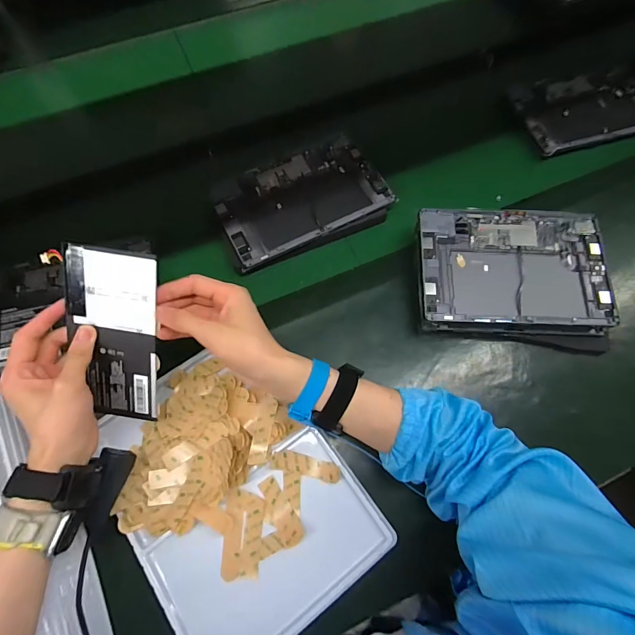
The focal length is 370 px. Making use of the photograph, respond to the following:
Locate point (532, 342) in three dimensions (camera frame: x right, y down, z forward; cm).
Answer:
(29.3, 3.4, 49.1)

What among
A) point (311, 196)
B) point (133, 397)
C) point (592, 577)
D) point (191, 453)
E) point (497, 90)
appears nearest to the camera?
point (592, 577)

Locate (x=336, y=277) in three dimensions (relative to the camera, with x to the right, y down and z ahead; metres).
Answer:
(0.029, -0.059, 0.546)

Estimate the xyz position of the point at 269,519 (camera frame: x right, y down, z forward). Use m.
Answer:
(-0.056, 0.236, 0.432)

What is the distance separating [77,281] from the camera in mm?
362

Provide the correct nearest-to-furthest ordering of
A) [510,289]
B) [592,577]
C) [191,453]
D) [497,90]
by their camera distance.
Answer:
1. [592,577]
2. [191,453]
3. [510,289]
4. [497,90]

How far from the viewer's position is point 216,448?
17.42 inches

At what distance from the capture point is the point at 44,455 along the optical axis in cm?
32.9

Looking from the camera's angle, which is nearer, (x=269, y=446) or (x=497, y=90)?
(x=269, y=446)

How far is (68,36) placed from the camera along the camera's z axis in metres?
0.86

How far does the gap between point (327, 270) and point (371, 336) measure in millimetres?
122

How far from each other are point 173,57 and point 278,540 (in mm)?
953

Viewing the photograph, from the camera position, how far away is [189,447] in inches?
17.59

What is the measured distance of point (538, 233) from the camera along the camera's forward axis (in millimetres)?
516

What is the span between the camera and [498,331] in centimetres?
51.1

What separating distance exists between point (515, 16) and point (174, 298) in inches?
36.11

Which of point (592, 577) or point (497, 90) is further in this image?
point (497, 90)

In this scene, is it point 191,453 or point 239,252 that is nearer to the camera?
point 191,453

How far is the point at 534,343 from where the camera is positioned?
490 millimetres

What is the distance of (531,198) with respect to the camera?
60.1 centimetres

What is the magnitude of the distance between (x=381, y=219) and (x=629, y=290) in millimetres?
389

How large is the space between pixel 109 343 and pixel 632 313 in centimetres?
69.1

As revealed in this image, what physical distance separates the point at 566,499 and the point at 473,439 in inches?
3.44
